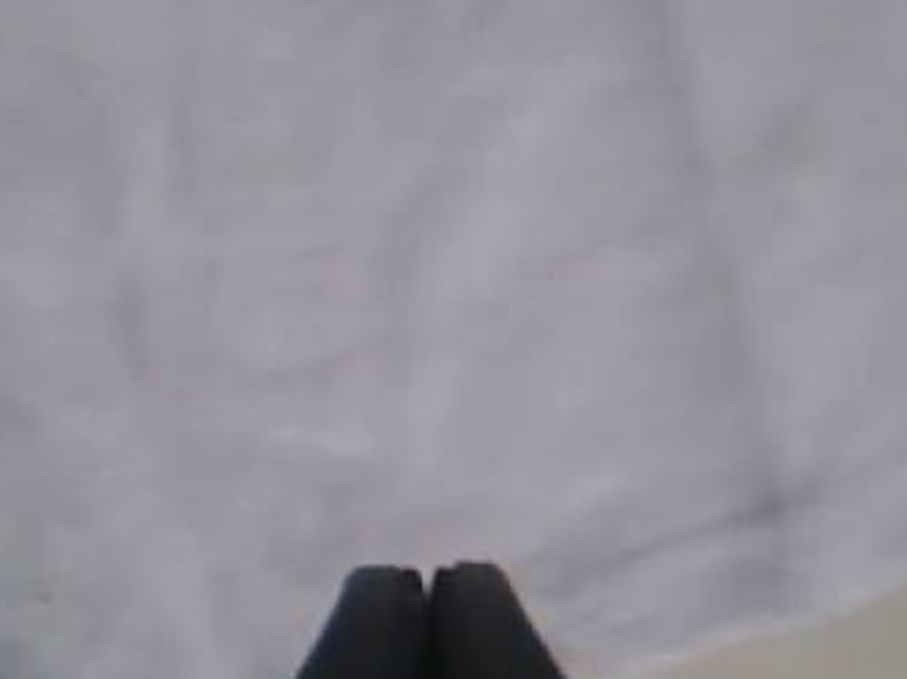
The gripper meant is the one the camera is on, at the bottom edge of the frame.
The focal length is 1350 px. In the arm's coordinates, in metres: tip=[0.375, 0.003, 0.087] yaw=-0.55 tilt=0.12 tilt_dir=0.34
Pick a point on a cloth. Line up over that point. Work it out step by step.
Cloth: at (168, 154)
Where the gripper would land: (370, 332)
Offset right in the image ≈ -0.032 m
Offset up in the image ≈ 0.030 m
Image right, in the arm's axes = (cos(yaw), sin(yaw)) = (cos(-0.55), sin(-0.55)) = (0.853, -0.523)
Image up, in the arm's axes = (-sin(yaw), cos(yaw)) = (0.523, 0.853)
Move = offset right * image right + offset up * image up = -0.032 * (0.853, -0.523) + 0.030 * (0.523, 0.853) = (-0.012, 0.042) m
New position = tip + move = (0.375, 0.003) + (-0.012, 0.042) = (0.363, 0.045) m
Length of the move = sqrt((-0.012)^2 + 0.042^2) = 0.044 m
Lined up already (within 0.02 m)? 0.044 >= 0.02, so no
